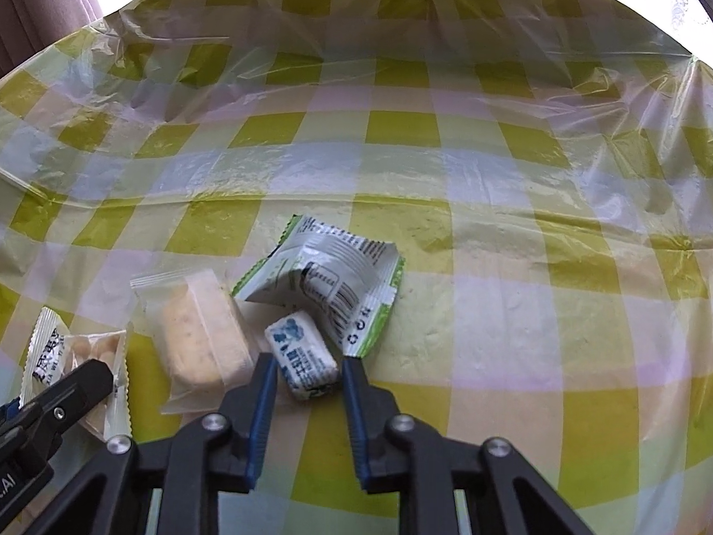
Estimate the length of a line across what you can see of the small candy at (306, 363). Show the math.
Physical size ≈ 3.4 cm
Opposite edges: (283, 317), (322, 395)
Size in pixels = sqrt((322 - 283)^2 + (395 - 317)^2) = 87 px
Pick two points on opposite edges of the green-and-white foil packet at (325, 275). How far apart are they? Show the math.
Physical size ≈ 5.7 cm
Opposite edges: (274, 249), (390, 310)
Size in pixels = sqrt((390 - 274)^2 + (310 - 249)^2) = 131 px
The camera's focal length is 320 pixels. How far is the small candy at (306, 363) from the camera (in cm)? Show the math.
Depth = focal length * physical size / size in pixels = 320 * 3.4 / 87 = 12.5 cm
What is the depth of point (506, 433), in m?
0.10
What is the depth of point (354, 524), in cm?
9.4
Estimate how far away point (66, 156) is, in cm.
25.1
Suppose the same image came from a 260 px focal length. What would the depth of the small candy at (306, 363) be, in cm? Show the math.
Depth = focal length * physical size / size in pixels = 260 * 3.4 / 87 = 10.2 cm
